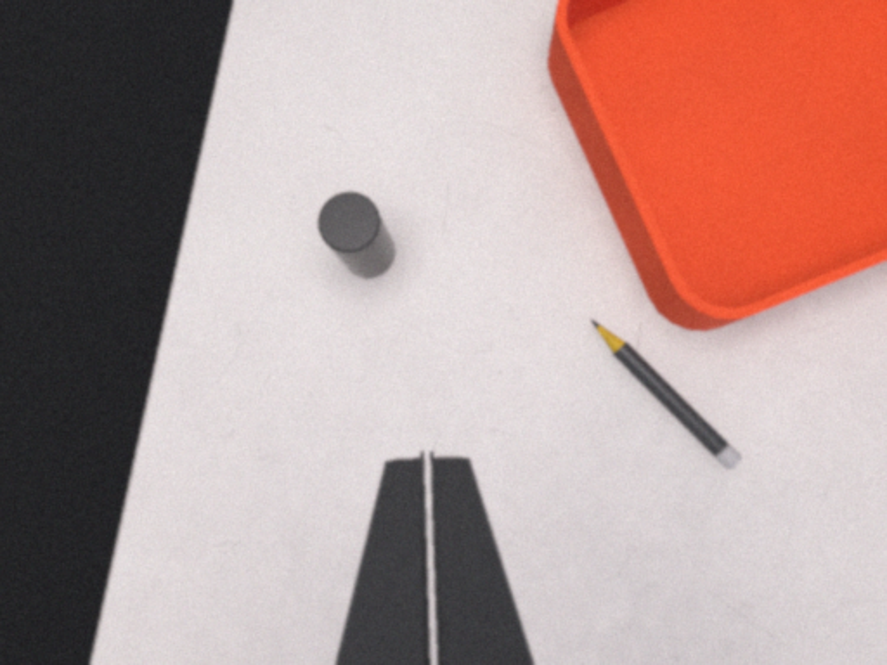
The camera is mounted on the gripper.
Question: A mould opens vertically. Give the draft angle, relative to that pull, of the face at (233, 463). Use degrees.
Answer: 90

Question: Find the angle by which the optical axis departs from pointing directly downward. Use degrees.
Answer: 7

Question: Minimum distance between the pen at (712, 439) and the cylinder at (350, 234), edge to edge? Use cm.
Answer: 10.0

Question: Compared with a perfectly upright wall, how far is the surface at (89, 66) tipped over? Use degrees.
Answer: 0

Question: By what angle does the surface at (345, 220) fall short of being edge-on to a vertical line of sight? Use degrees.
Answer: 90

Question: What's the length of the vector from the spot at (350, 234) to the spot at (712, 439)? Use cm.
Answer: 18.8

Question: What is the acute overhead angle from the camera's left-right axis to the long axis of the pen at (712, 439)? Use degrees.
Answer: 46

